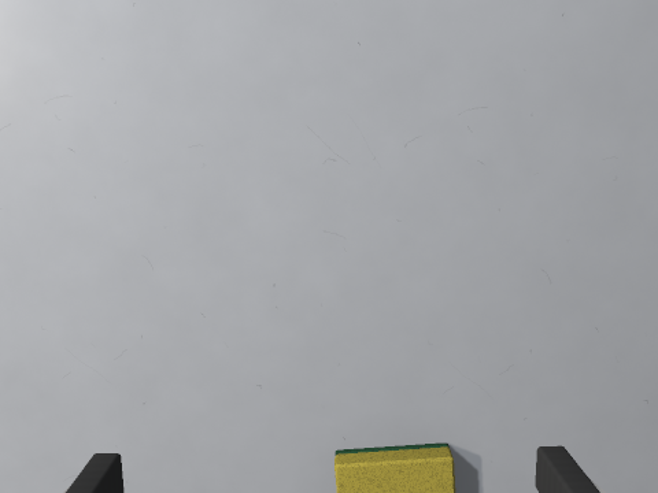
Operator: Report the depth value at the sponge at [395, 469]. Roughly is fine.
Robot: 45 centimetres
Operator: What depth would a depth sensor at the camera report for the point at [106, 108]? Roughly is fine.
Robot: 44 centimetres
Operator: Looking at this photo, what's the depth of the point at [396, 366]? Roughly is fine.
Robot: 46 centimetres
